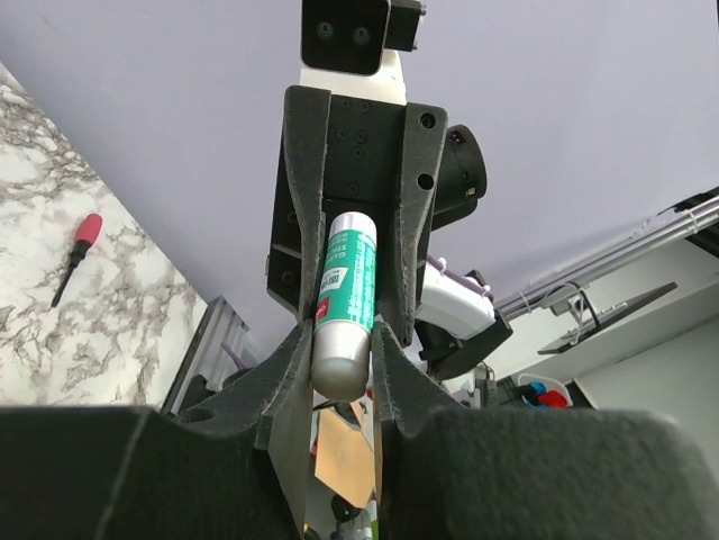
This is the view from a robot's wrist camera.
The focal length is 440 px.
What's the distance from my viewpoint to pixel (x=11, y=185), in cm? 52.1
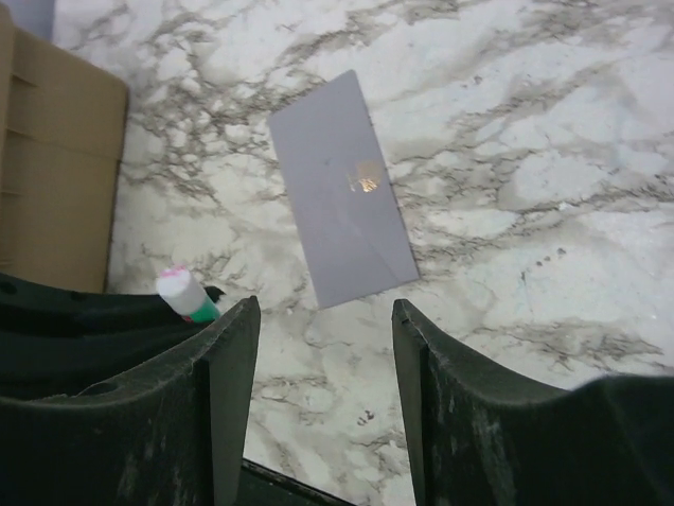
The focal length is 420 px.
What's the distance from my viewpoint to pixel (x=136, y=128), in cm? 55.8
